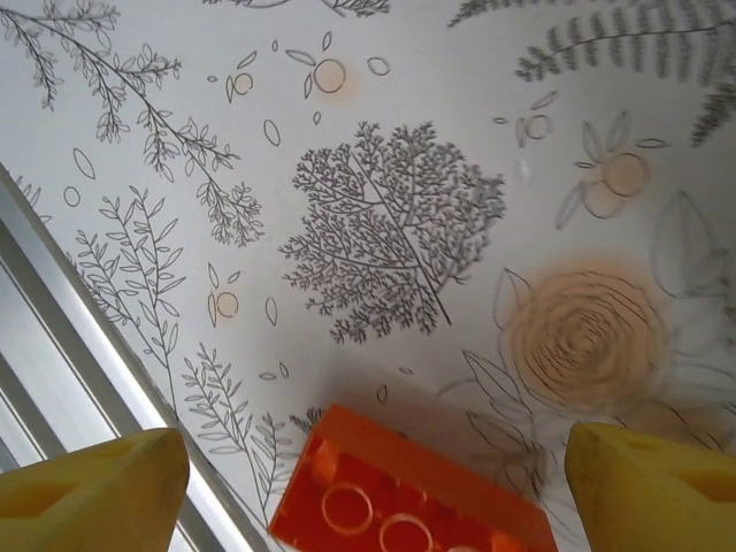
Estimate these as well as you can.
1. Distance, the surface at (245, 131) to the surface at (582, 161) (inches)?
Estimated: 3.6 inches.
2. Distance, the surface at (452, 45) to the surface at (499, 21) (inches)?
Estimated: 0.5 inches.
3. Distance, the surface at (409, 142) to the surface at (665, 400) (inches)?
Estimated: 3.7 inches.
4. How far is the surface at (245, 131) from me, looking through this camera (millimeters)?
Close to 130 millimeters.
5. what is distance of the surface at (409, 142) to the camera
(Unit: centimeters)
I'd say 12.1 centimeters.
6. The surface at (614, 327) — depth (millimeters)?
115 millimeters or so.
